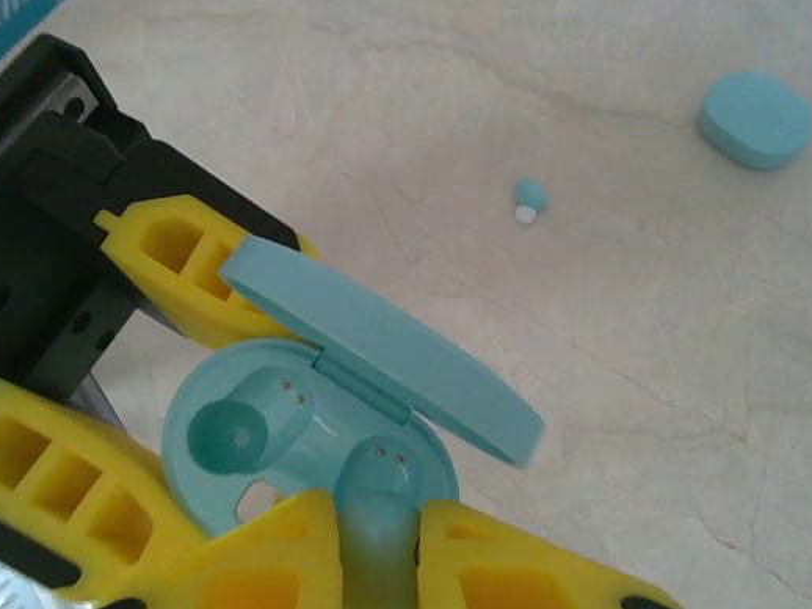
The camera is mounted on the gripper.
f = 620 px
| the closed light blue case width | 6 cm |
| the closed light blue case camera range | 34 cm |
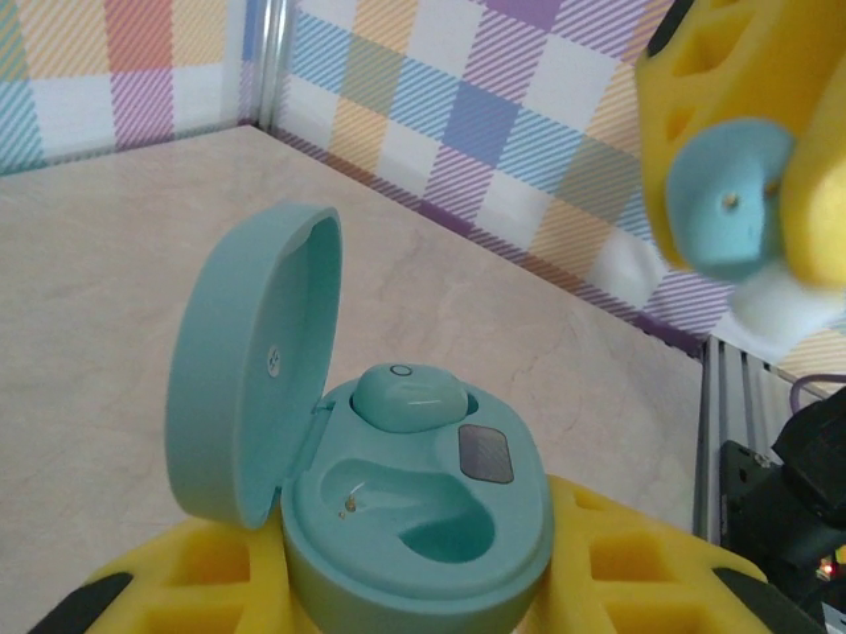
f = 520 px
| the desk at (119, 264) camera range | 46 cm |
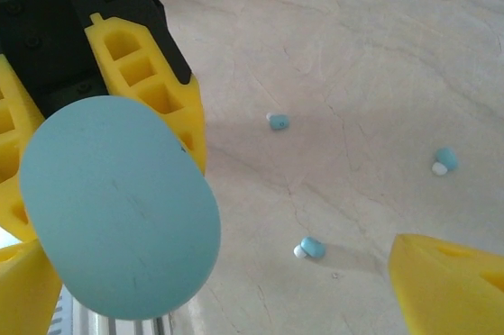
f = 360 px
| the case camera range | 8 cm |
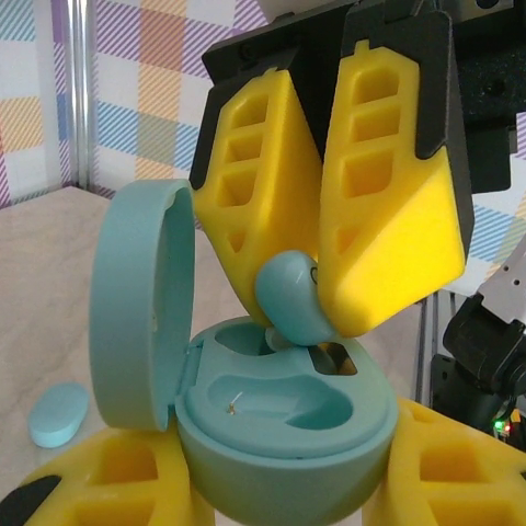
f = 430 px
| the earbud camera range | 8 cm |
